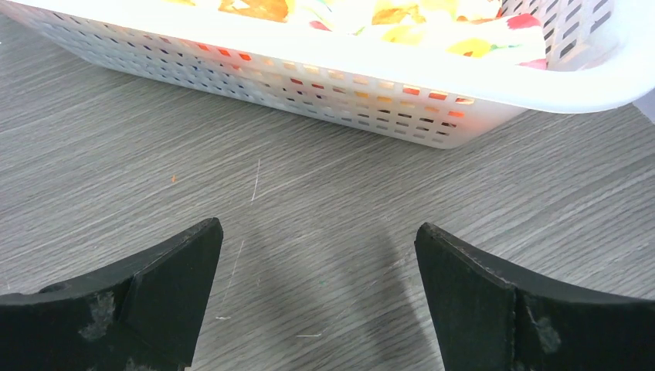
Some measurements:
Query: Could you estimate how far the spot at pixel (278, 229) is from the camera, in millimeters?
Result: Roughly 196 mm from the viewpoint.
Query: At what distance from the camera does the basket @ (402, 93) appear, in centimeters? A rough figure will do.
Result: The camera is 14 cm from the basket @ (402, 93).
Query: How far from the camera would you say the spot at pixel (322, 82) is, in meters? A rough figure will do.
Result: Around 0.15 m.
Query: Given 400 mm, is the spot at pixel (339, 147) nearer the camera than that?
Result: yes
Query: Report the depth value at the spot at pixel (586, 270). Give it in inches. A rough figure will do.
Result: Around 7 in.
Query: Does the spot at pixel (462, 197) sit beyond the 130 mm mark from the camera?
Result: yes
